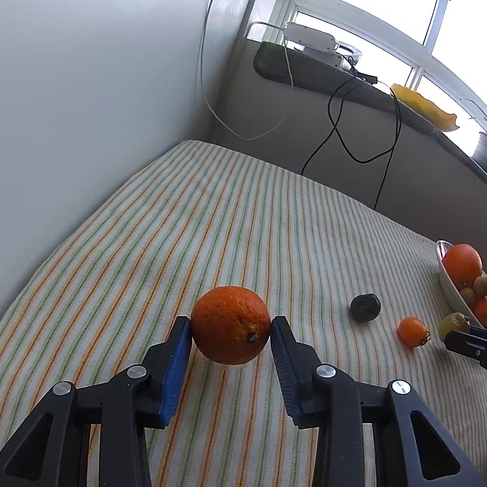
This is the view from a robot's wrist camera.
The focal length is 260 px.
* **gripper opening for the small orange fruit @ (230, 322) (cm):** 3.6
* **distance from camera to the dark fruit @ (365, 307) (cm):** 17.8
